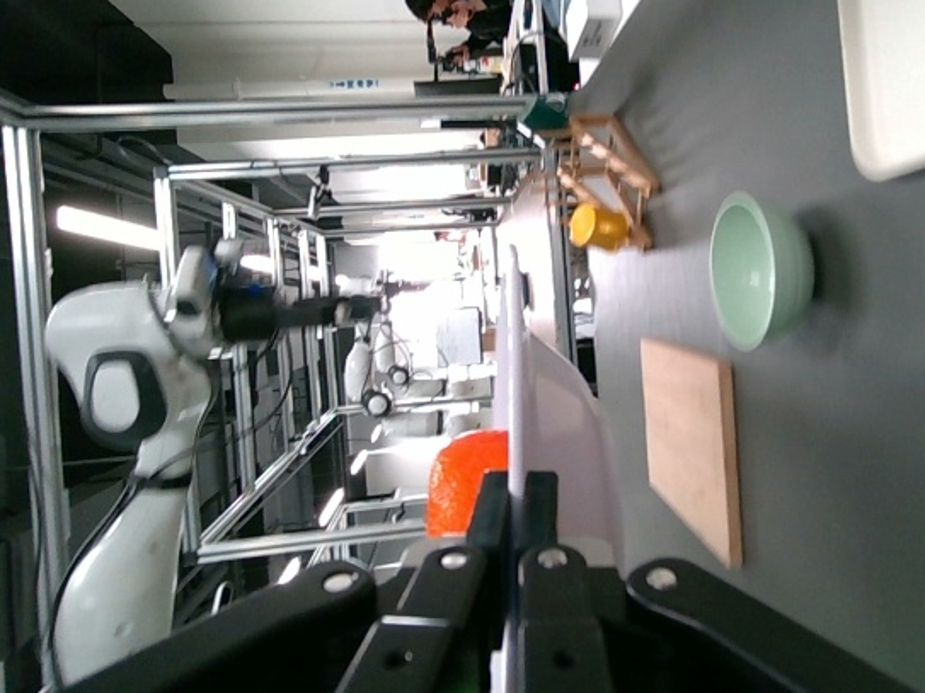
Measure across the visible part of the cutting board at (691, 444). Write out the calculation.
True size ≈ 24.4 cm
Edges: (685, 350), (697, 535)
Size in pixels = √((697 - 685)² + (535 - 350)²) = 185 px
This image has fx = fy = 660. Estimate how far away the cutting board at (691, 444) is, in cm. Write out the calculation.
Distance = focal length · true size / size in pixels = 660 · 24.4 / 185 = 87.0 cm
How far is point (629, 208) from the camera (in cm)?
107.8
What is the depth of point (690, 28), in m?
0.809
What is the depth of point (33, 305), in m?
1.362
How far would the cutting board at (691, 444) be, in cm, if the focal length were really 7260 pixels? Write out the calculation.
Distance = focal length · true size / size in pixels = 7260 · 24.4 / 185 = 957.5 cm
